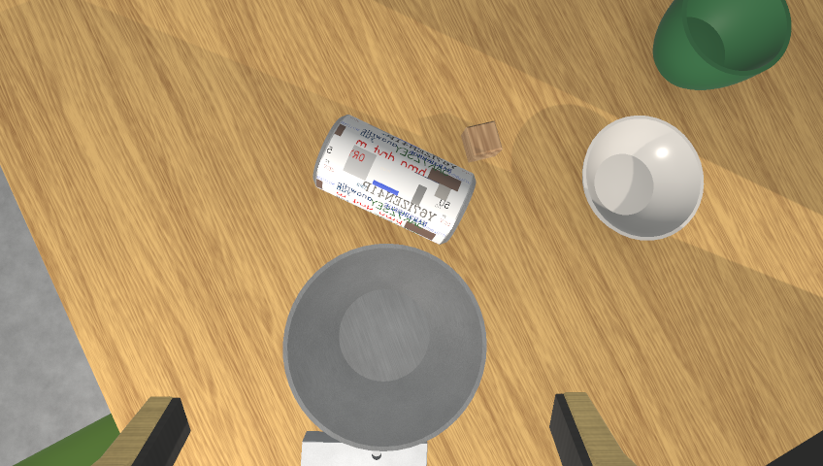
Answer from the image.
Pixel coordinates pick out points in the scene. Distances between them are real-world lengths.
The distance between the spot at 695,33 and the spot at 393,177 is 348 mm.
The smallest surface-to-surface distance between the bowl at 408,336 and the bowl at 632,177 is 135 mm.
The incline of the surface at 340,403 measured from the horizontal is 58 degrees.
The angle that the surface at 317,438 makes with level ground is 88 degrees.
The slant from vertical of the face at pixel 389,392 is 38 degrees.
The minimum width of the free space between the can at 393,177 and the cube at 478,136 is 19 mm.
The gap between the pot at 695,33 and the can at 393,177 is 215 mm.
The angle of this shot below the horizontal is 83 degrees.
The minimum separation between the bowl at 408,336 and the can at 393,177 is 19 mm.
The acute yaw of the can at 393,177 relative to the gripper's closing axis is 25 degrees.
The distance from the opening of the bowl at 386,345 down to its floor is 57 mm.
